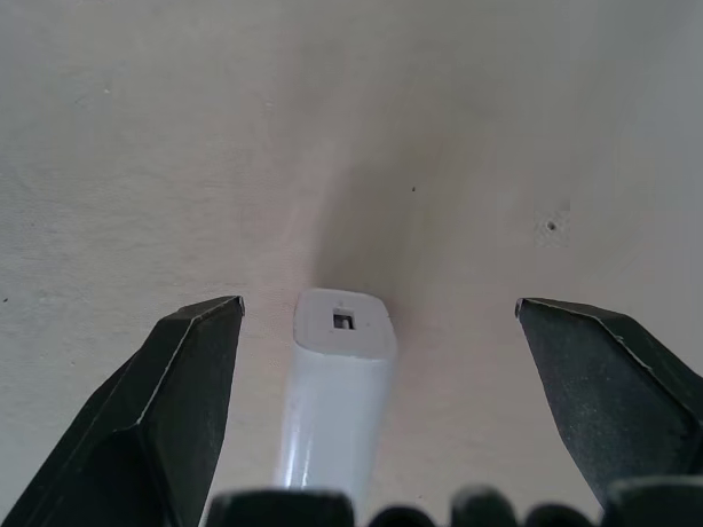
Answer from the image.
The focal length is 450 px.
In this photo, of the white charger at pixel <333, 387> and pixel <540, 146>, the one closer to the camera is the white charger at pixel <333, 387>.
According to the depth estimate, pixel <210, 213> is 12 cm from the camera.
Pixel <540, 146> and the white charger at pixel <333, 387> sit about 9 cm from each other.
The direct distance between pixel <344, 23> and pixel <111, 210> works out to 8 cm.
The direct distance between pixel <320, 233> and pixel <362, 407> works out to 5 cm.
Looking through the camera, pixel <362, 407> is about 11 cm away.
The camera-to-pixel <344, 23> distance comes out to 11 cm.
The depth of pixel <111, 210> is 12 cm.
